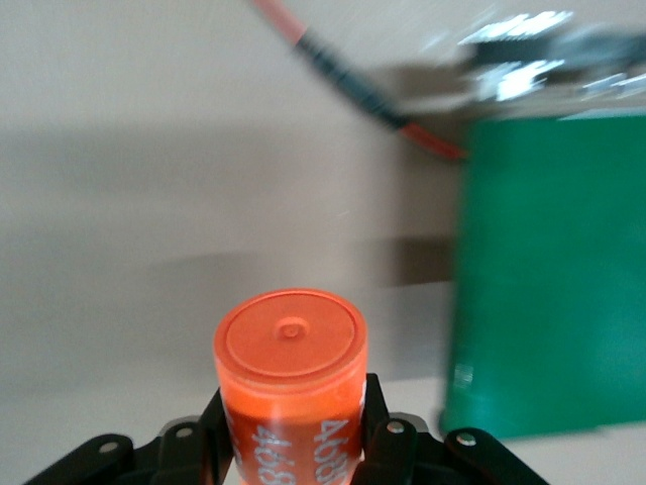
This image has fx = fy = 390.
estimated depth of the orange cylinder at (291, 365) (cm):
11
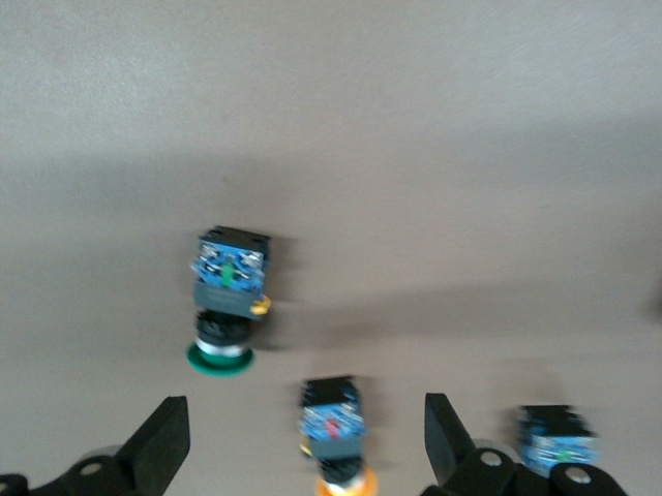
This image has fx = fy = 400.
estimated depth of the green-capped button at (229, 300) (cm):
21
